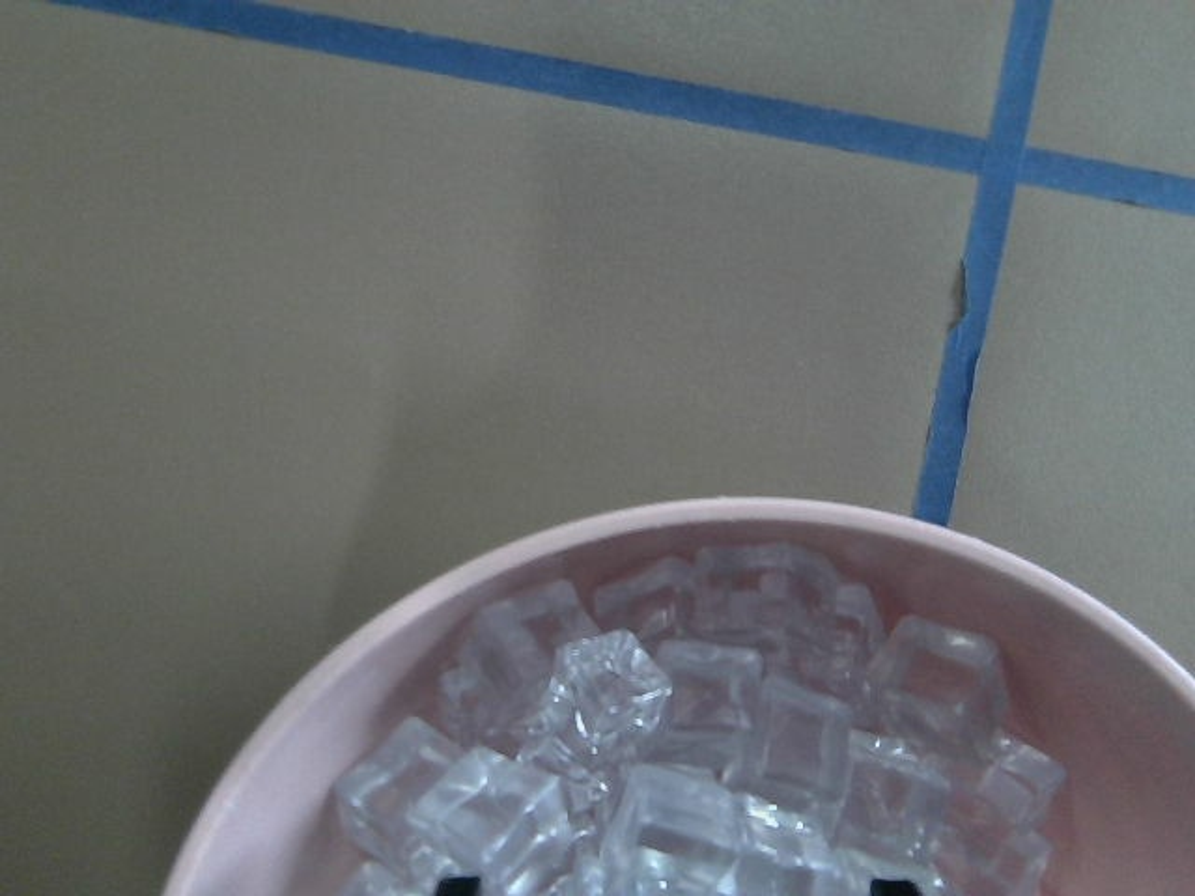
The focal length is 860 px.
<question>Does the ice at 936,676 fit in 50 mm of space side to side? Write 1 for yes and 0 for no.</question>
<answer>1</answer>
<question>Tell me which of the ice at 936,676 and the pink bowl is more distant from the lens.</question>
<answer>the ice</answer>
